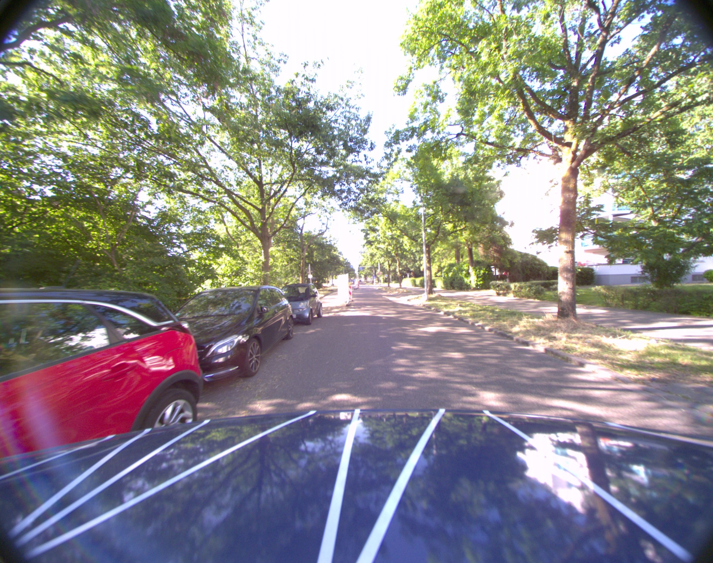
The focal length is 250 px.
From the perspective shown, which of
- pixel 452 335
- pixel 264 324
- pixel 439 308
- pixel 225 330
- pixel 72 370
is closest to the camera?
pixel 72 370

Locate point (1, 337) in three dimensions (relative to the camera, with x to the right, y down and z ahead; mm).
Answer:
(-1934, 290, 1360)

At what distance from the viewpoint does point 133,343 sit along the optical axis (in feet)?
6.78

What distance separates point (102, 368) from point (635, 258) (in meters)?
14.1

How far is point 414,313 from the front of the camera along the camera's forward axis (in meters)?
12.4

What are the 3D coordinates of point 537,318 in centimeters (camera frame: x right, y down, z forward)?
(677, 130, 946)

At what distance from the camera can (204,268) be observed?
32.3 ft

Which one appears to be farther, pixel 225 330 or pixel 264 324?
pixel 264 324

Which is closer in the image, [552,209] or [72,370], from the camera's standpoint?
[72,370]

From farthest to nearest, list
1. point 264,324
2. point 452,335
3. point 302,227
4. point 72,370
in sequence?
1. point 302,227
2. point 452,335
3. point 264,324
4. point 72,370

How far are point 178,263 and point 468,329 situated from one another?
29.8ft

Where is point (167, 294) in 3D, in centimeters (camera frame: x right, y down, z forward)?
(-513, 27, 674)

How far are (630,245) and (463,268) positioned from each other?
15280 millimetres

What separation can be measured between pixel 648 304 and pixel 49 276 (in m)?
22.8

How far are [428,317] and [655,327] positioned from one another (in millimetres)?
6694

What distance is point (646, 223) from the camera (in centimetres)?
1338

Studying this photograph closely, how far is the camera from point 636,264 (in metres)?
9.00

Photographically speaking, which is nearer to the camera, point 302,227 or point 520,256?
point 520,256

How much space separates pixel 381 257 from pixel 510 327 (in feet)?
105

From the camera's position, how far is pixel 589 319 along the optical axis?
8690 mm

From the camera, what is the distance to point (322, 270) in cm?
3622

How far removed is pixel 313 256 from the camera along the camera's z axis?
34.4 meters

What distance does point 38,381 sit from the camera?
4.74 feet
